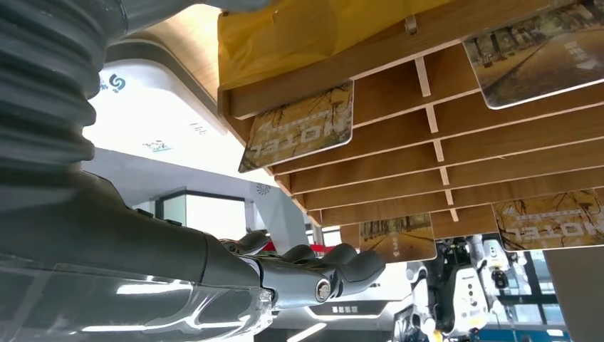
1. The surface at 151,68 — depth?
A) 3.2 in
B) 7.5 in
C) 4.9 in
B
